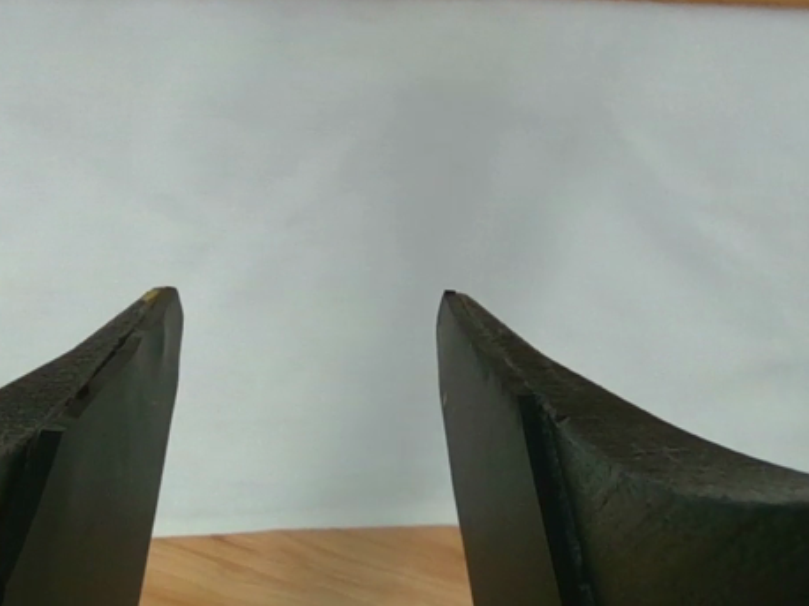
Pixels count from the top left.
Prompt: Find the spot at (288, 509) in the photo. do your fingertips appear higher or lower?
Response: higher

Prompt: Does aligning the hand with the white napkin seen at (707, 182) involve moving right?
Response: yes

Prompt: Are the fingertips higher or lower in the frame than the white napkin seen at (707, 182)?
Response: lower

